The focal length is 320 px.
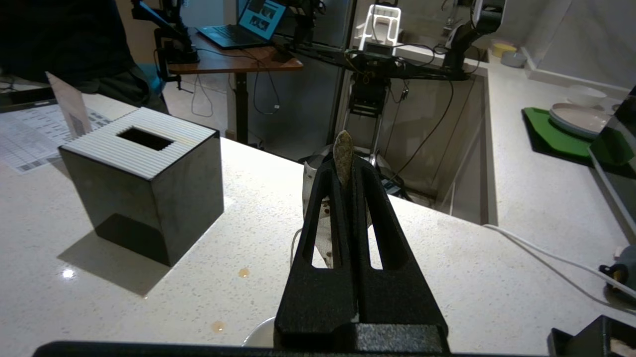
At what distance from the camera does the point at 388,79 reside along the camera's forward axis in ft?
4.232

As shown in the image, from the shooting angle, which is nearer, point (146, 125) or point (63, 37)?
point (146, 125)

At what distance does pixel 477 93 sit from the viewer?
1.362m

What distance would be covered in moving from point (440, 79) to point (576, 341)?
1.122 meters

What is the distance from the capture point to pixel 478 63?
54.34 inches

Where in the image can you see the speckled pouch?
(310, 196)

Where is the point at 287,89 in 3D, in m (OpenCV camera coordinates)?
(-0.161, -0.496, 1.702)

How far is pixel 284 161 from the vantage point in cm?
66.5

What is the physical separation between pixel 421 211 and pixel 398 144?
111.8cm

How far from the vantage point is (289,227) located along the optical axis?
52.7 centimetres

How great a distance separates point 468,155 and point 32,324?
4.076ft

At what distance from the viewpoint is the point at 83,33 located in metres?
0.810

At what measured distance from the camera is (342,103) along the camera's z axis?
5.403ft

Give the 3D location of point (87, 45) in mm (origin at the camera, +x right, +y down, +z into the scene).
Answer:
(-595, -358, 820)

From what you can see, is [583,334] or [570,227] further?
[570,227]

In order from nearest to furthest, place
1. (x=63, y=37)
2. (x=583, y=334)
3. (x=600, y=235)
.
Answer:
(x=583, y=334) < (x=600, y=235) < (x=63, y=37)

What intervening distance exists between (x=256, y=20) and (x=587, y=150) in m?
1.405

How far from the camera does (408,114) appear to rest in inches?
60.93
